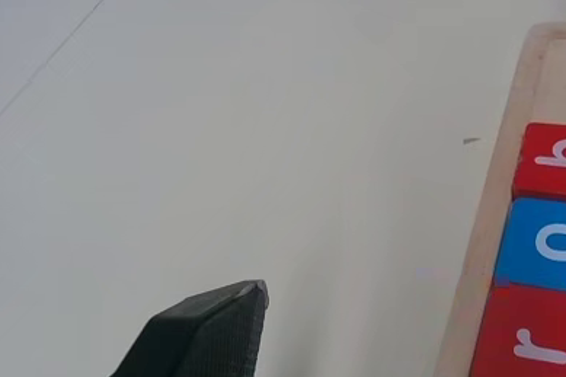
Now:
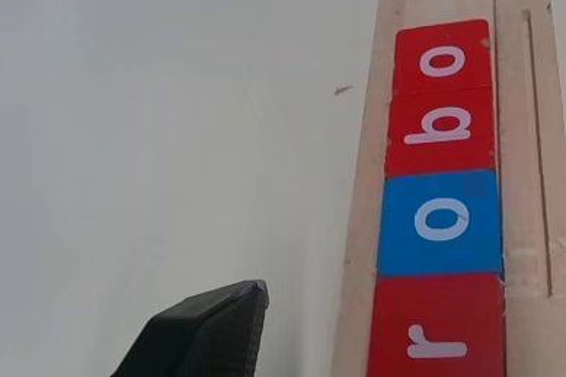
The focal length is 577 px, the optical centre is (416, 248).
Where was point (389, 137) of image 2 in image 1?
[520, 163]
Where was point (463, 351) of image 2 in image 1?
[564, 360]
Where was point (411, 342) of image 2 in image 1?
[517, 343]
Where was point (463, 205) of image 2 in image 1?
out of view
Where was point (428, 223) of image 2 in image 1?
[548, 243]
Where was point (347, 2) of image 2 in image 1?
[492, 41]
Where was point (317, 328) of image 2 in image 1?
[427, 317]
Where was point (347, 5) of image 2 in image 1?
[492, 43]
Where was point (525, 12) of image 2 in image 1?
out of view
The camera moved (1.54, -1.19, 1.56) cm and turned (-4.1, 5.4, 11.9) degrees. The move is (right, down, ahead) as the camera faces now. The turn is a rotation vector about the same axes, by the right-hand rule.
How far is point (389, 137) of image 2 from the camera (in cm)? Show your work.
In image 1: (520, 163)
Lens distortion: small
Without the rotation = (520, 163) rotated by (4.1, -5.4, -11.9) degrees = (442, 108)
Disparity in x = 442 - 389 = 53 px
Pixels from centre = 442 - 416 = 26 px
Depth = (focal length * move right - pixels from centre * move ahead) / disparity = (577 * 1.54 - 26 * 1.56) / 53 = (888.58 - 40.56) / 53 = 848.02 / 53 = 16.0 cm
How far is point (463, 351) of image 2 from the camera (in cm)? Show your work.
In image 1: (564, 360)
Lens distortion: small
Without the rotation = (564, 360) rotated by (4.1, -5.4, -11.9) degrees = (521, 290)
Disparity in y = 290 - 351 = -61 px
Pixels from centre = 290 - 248 = 42 px
Depth = (focal length * move down - pixels from centre * move ahead) / disparity = (577 * (-1.19) - 42 * 1.56) / (-61) = (-686.63 - 65.52) / (-61) = -752.15 / (-61) = 12.3 cm
